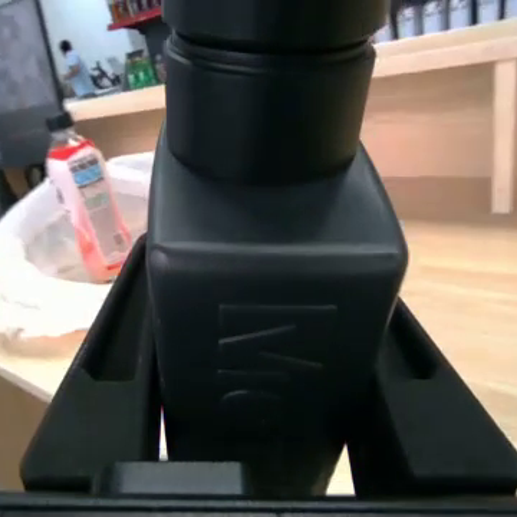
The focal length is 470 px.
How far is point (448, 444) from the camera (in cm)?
6.8
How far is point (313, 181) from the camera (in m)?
0.072
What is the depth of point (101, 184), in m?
0.526
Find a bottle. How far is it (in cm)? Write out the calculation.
Pixel: (76, 170)
Endpoints: (63, 205), (110, 186)
Size in the image = √((110 - 63)² + (205 - 186)²) = 51 px
Actual size ≈ 5.7 cm
Depth = focal length × actual size / size in the image = 470 × 5.7 / 51 = 52.5 cm
